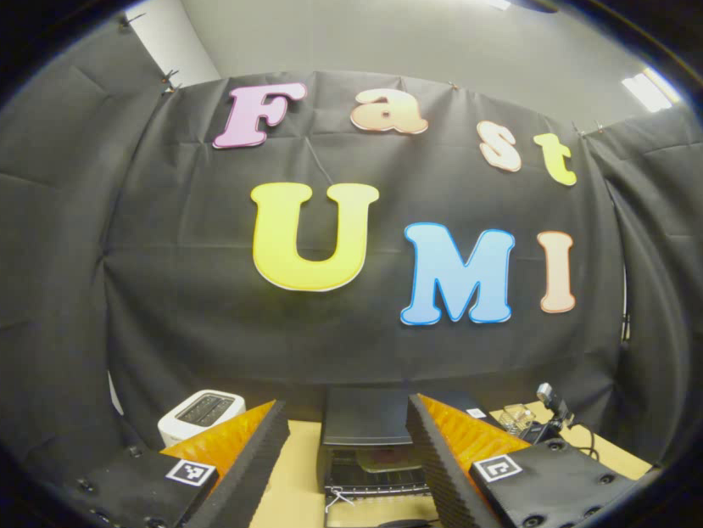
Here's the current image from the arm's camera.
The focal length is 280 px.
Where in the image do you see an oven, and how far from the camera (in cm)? (374, 446), 34.6 centimetres
